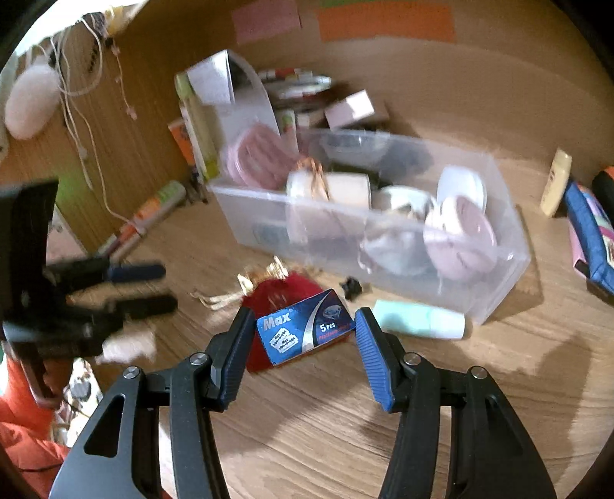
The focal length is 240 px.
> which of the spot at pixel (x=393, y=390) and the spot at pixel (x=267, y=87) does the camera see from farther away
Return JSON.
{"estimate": "spot at pixel (x=267, y=87)"}
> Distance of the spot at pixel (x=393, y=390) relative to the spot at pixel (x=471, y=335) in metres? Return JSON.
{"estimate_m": 0.128}
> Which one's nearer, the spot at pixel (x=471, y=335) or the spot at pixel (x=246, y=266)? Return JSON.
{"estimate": "spot at pixel (x=471, y=335)"}
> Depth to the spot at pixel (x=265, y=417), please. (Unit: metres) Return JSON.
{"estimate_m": 0.131}
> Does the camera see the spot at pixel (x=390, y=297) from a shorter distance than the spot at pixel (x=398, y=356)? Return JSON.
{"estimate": false}
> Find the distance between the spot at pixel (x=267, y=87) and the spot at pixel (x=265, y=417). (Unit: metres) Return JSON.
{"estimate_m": 0.401}
